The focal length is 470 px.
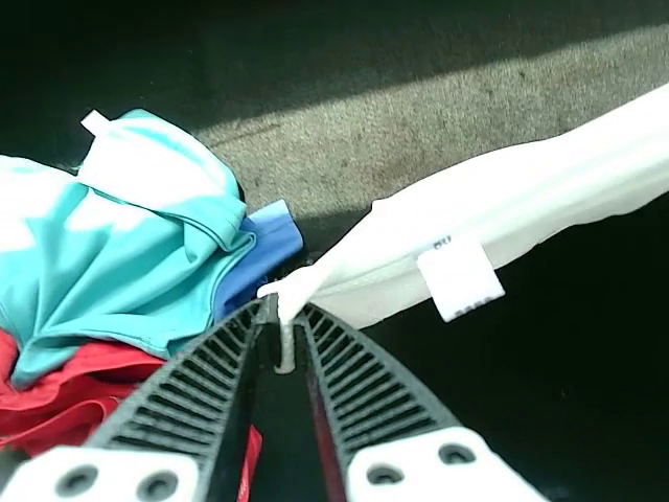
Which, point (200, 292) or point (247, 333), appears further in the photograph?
point (200, 292)

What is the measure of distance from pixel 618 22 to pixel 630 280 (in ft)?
0.626

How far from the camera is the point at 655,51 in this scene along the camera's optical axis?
33.8cm

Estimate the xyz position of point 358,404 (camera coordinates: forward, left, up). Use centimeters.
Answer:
(9.2, -0.5, -3.0)

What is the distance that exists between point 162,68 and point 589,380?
0.388m

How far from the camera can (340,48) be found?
0.366 meters

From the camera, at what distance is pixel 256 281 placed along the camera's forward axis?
1.031 ft

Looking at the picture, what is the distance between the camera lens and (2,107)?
1.289 feet

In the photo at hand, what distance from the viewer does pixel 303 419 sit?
1.066 ft

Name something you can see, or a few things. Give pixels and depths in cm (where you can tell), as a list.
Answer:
- teal shirt [124,261]
- red shirt [52,403]
- blue shirt [271,242]: 32.2 cm

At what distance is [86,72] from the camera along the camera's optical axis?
388mm

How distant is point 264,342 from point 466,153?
0.265 m

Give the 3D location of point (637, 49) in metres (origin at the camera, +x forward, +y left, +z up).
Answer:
(0.340, -0.219, 0.145)

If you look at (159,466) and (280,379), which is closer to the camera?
(159,466)

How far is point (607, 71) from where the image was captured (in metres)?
0.341

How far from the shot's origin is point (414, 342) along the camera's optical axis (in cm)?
32.3

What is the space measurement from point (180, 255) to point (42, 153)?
18.4cm

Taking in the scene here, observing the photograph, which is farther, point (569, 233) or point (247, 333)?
point (569, 233)
